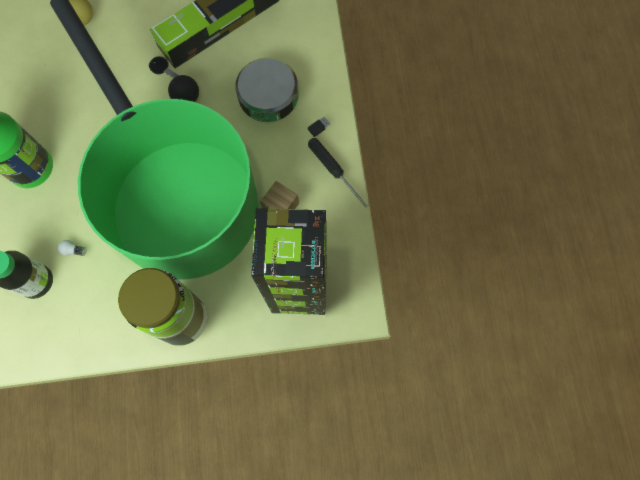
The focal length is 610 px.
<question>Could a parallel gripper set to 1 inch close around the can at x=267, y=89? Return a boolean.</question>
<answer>false</answer>
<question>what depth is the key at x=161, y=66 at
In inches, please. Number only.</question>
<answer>34.6</answer>
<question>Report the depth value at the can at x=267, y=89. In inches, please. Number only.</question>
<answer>32.7</answer>
